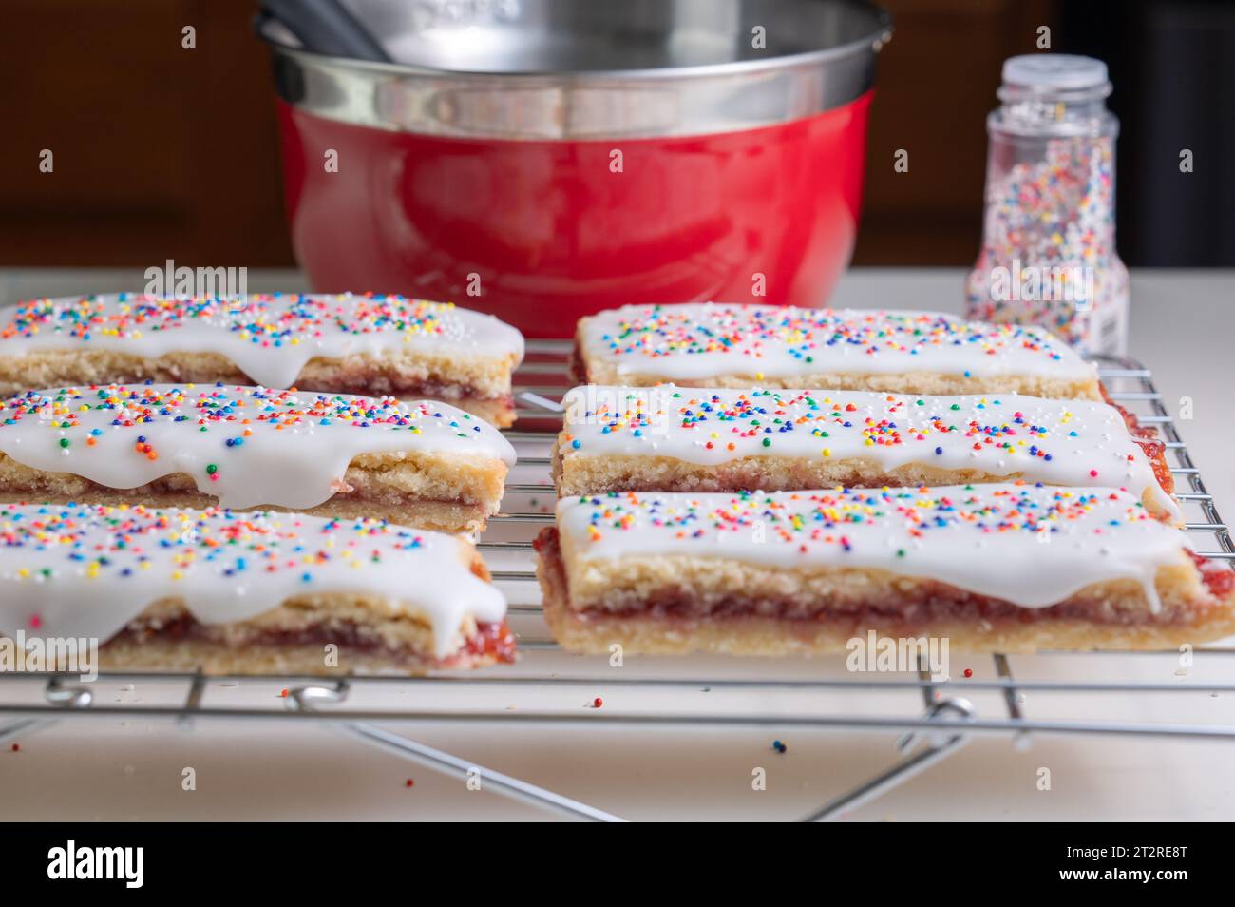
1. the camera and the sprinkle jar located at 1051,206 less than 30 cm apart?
No.
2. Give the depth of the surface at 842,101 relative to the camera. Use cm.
68.3
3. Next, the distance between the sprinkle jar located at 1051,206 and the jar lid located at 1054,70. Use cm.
4.3
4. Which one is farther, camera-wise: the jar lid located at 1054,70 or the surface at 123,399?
jar lid located at 1054,70
